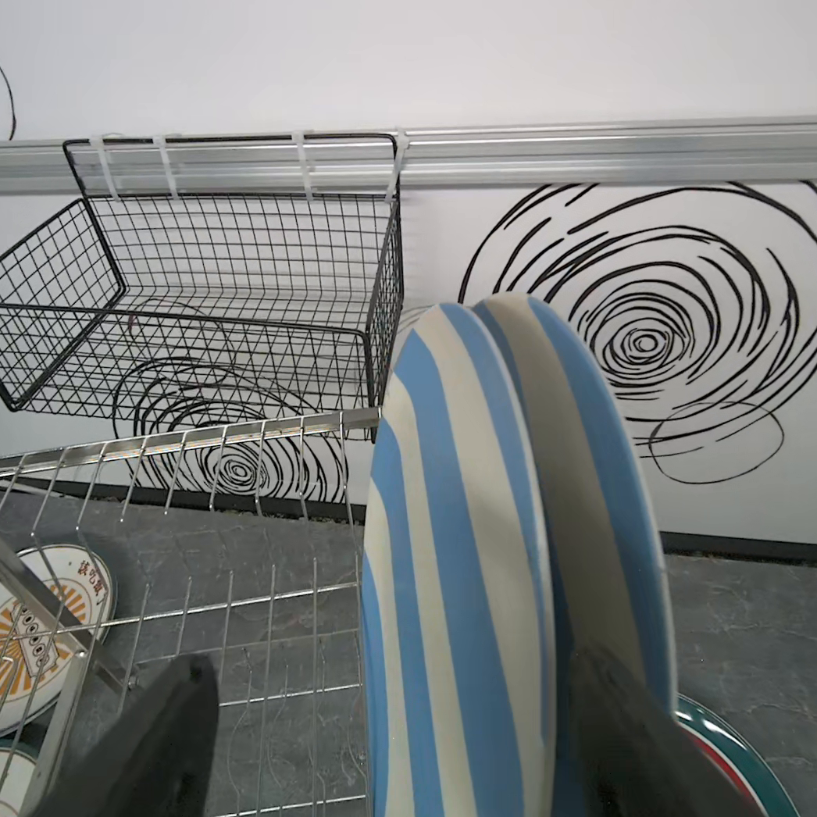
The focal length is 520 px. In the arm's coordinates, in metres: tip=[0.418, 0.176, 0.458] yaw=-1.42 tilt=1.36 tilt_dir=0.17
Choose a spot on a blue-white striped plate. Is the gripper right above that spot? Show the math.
Blue-white striped plate: pixel (462, 724)
Going straight down, the gripper lands: below the picture
Offset right in the picture ~ 0.016 m
Offset up in the picture ~ 0.019 m
Picture right, in the arm's axes = (cos(yaw), sin(yaw)) = (cos(-1.42), sin(-1.42)) = (0.150, -0.989)
Picture up, in the arm's axes = (-sin(yaw), cos(yaw)) = (0.989, 0.150)
Move = offset right * picture right + offset up * picture up = 0.016 * (0.150, -0.989) + 0.019 * (0.989, 0.150) = (0.021, -0.013) m
New position = tip + move = (0.418, 0.176) + (0.021, -0.013) = (0.439, 0.163) m
Length of the move = sqrt(0.021**2 + (-0.013)**2) = 0.025 m
Lined up (within 0.02 m)? 0.025 >= 0.02, so no
